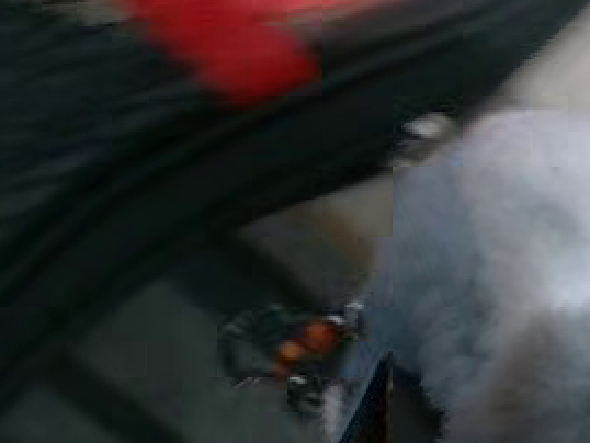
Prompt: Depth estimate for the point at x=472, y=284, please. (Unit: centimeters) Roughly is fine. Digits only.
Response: 8

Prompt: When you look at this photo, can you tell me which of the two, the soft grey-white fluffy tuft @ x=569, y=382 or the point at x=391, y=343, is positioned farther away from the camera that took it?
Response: point at x=391, y=343

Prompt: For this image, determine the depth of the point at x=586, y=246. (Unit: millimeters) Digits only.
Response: 77

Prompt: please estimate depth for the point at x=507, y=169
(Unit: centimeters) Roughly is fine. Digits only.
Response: 9

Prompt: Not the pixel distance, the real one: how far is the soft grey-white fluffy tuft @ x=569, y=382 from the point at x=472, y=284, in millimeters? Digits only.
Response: 18

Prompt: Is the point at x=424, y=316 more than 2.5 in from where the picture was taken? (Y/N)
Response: Y.

